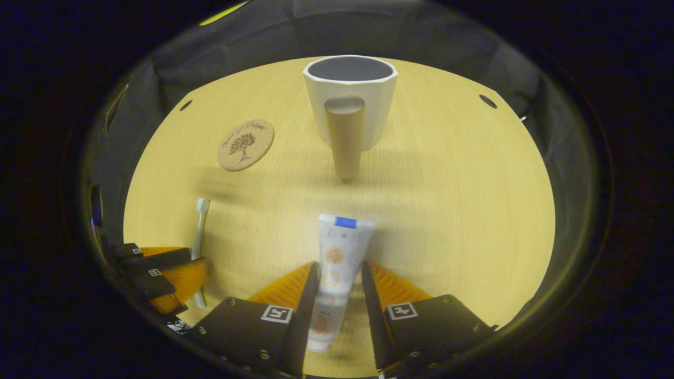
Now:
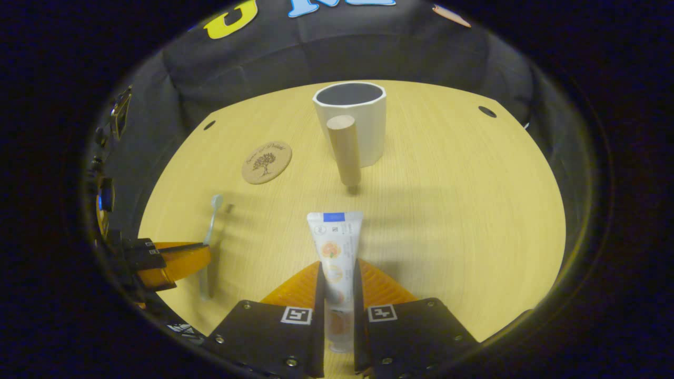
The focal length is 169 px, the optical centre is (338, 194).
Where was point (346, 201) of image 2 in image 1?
[340, 191]
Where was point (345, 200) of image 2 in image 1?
[339, 189]
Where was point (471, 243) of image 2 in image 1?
[468, 240]
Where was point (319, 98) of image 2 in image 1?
[311, 71]
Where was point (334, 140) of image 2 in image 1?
[333, 125]
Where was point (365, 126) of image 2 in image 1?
[370, 106]
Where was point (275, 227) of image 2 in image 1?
[259, 221]
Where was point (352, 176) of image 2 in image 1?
[352, 168]
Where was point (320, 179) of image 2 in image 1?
[308, 165]
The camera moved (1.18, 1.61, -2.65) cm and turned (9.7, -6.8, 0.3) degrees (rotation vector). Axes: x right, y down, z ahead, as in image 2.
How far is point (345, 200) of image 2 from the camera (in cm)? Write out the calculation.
In image 1: (339, 189)
Lens distortion: small
Without the rotation = (339, 189) rotated by (-9.7, 6.8, -0.3) degrees = (359, 218)
Parallax in y = 218 - 200 = 18 px
Pixels from centre = 218 - 194 = 24 px
Depth = (focal length × move down - pixels from centre × move ahead) / parallax = (169 × 1.61 - 24 × (-2.65)) / 18 = (272.09 - (-63.6)) / 18 = 335.69 / 18 = 18.6 cm
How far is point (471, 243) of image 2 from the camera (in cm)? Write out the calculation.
In image 1: (468, 240)
Lens distortion: too large to triangulate
Depth by eye ≈ 13.5 cm
